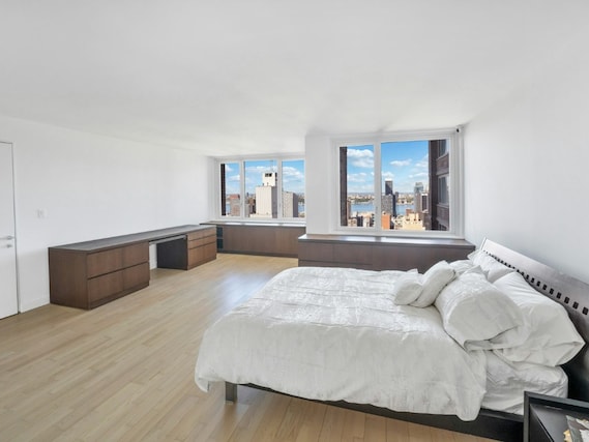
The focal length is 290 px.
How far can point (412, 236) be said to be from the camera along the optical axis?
4.86 m

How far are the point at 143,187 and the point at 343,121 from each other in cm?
406

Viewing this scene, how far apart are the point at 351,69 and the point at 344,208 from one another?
124 inches

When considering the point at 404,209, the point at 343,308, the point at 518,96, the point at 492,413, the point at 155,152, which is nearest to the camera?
the point at 492,413

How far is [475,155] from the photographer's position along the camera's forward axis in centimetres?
387

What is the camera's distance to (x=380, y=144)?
16.5 ft

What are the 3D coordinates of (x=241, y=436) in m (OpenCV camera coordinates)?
(-0.32, 1.32, 1.78)

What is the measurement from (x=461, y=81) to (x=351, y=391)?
2764mm

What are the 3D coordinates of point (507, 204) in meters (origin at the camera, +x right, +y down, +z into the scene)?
(2.15, -0.17, 2.89)

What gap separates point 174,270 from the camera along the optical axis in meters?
5.85

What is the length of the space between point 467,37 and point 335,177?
3.39m

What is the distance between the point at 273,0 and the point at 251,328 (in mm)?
1949

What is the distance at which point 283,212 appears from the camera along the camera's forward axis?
7.52 meters

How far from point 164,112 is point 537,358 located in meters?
4.11

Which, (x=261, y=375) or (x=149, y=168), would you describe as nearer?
(x=261, y=375)

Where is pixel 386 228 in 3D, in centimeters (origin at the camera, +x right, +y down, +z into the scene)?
(164, 13, 513)

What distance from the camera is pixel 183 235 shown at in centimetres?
572

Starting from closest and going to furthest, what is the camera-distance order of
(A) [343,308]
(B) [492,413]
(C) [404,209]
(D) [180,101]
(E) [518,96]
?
(B) [492,413] < (A) [343,308] < (E) [518,96] < (D) [180,101] < (C) [404,209]

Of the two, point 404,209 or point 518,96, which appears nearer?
point 518,96

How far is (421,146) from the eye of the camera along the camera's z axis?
4873 mm

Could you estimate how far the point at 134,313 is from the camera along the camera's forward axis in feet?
12.2

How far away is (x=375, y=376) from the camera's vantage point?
1676 millimetres

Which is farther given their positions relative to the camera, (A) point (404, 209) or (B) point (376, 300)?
(A) point (404, 209)
